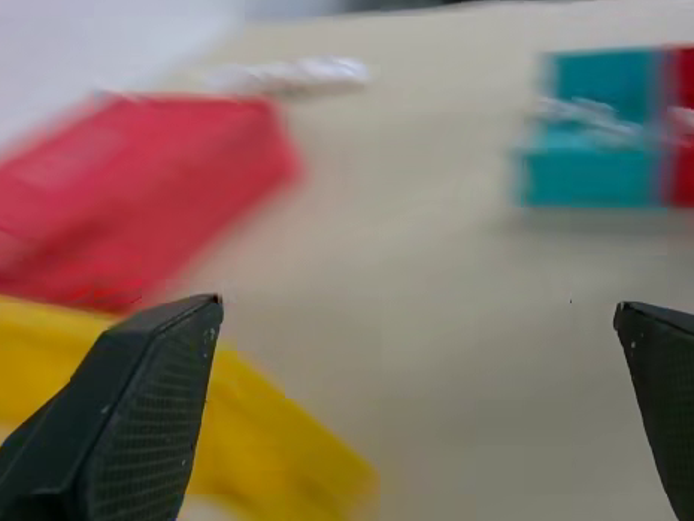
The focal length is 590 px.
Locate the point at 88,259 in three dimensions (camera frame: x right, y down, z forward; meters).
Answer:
(-0.138, -0.001, 0.318)

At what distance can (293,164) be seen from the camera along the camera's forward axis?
0.418m

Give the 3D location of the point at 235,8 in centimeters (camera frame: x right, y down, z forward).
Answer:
(-15.7, -35.3, 83.4)

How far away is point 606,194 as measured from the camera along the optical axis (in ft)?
1.042

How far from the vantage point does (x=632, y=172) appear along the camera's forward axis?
1.003 ft

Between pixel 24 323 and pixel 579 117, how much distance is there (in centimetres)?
34.1

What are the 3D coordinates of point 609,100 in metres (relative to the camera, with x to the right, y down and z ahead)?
(0.179, -0.110, 0.393)

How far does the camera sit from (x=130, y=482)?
0.212 feet

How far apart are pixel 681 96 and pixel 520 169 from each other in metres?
0.139

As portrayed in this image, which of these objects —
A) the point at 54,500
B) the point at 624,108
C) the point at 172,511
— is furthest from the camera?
the point at 624,108

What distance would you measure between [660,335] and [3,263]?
330 millimetres

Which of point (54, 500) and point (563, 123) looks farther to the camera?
point (563, 123)

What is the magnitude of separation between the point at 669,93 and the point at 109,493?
41.6 centimetres

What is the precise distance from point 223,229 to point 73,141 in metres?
0.181

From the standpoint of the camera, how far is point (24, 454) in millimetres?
59

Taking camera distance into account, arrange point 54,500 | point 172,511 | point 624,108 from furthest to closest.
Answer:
point 624,108
point 172,511
point 54,500

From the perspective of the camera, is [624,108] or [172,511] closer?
[172,511]

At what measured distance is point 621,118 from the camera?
0.377m

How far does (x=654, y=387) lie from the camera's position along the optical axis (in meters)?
0.086

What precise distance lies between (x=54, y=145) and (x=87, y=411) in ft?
1.533

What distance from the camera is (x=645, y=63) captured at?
0.374 meters

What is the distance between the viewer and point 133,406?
0.217 ft
